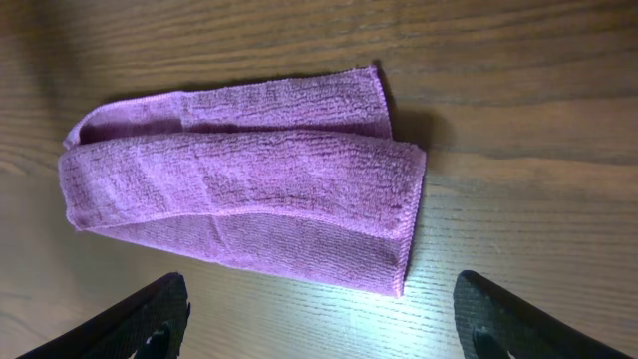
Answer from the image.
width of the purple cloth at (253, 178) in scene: 13.2 cm
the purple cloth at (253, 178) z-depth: 20.2 cm
